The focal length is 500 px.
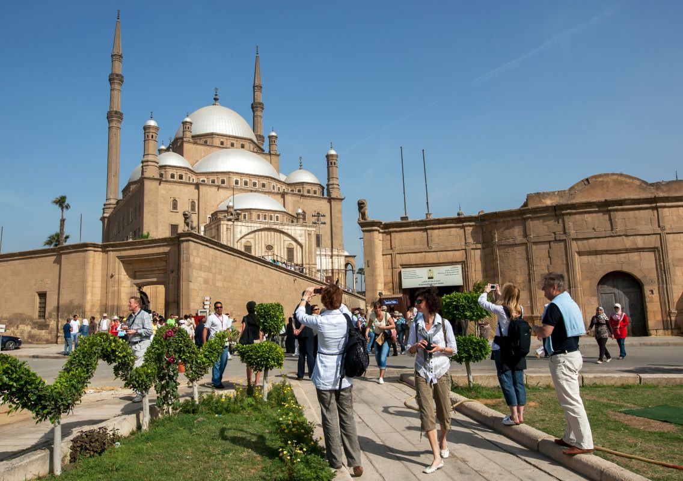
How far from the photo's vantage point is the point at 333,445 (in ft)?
13.9

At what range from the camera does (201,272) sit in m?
20.2

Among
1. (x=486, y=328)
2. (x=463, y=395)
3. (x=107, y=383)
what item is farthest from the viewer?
(x=486, y=328)

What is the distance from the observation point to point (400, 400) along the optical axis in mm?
7586

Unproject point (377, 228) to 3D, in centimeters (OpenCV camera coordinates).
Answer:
(151, -51, 2092)

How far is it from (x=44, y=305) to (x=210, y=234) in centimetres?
2774

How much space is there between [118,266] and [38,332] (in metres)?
4.73

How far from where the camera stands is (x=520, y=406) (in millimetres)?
5527

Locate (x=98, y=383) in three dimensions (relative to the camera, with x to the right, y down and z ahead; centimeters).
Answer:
(-499, 295, 1034)

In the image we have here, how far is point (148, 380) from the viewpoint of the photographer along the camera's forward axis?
5.56 metres

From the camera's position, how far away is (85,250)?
21.2m

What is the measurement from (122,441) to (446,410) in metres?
3.26

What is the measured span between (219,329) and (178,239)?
1153cm

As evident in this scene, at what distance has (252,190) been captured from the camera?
6006 centimetres

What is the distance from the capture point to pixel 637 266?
18.7 metres

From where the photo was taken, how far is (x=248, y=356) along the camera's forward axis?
21.4 ft

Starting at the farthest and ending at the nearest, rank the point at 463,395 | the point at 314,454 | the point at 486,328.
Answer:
1. the point at 486,328
2. the point at 463,395
3. the point at 314,454

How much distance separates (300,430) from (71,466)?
204 centimetres

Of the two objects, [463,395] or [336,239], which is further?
[336,239]

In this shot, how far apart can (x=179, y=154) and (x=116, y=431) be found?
197 feet

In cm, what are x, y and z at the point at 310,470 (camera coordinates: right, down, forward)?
(-24, 176, 384)

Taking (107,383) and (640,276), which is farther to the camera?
(640,276)

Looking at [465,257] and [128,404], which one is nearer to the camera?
[128,404]
